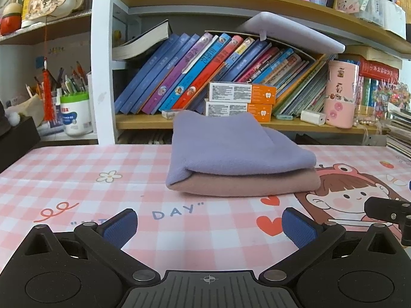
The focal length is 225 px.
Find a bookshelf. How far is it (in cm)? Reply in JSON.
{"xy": [240, 4], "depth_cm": 41.8}
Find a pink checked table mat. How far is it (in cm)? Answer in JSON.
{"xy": [60, 177], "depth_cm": 29.3}
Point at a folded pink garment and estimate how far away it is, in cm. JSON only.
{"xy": [252, 184], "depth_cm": 26.2}
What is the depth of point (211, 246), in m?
0.194
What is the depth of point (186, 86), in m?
0.482
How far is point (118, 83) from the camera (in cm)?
47.4
